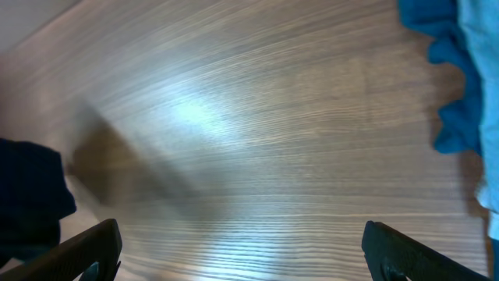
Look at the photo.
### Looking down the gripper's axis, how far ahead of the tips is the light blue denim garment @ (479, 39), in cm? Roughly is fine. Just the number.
20

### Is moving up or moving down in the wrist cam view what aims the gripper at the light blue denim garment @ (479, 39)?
up

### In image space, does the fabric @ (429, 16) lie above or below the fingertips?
above

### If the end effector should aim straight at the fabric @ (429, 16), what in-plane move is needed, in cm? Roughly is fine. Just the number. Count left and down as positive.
[-21, -8]

